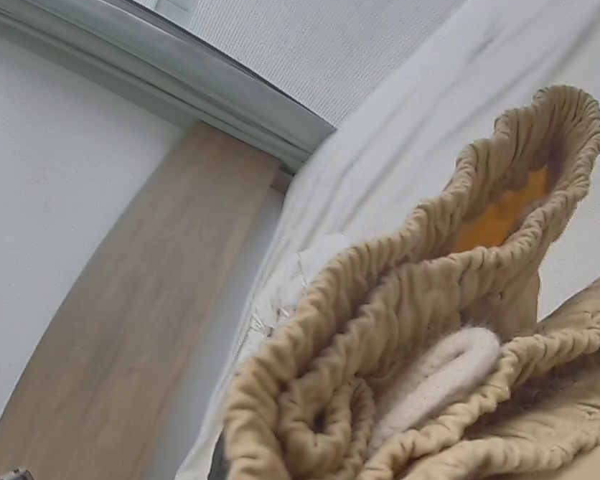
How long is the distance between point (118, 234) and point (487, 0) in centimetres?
118.5

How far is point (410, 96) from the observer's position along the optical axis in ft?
2.653

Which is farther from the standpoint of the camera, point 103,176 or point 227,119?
point 227,119

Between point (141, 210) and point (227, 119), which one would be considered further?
point (227, 119)

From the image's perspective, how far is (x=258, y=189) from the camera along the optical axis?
56.21 inches

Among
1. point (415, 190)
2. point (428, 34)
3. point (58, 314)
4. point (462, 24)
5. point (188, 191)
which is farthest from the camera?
point (188, 191)

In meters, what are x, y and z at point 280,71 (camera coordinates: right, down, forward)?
(-0.077, -0.633, 1.364)

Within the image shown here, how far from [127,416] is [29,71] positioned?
1365 millimetres

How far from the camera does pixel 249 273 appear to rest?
1.244 metres

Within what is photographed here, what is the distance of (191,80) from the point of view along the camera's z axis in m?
1.317

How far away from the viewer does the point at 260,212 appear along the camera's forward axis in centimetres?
140.1

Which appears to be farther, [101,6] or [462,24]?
[101,6]

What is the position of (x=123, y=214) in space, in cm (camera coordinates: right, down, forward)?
(-56.5, -9.1, 115.4)

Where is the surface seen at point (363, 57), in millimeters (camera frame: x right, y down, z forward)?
(206, -633, 1224)

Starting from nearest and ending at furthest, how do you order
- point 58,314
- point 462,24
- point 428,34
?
point 462,24, point 58,314, point 428,34

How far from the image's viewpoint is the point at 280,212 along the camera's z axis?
1498 millimetres

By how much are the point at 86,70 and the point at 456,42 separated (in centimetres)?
135.9

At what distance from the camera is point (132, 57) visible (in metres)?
1.278

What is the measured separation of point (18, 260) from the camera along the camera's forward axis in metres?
0.967

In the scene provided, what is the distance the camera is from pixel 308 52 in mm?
1282

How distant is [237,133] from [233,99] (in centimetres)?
15.1

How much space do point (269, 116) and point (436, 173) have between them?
1004mm

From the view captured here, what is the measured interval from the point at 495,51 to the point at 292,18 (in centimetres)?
86.6
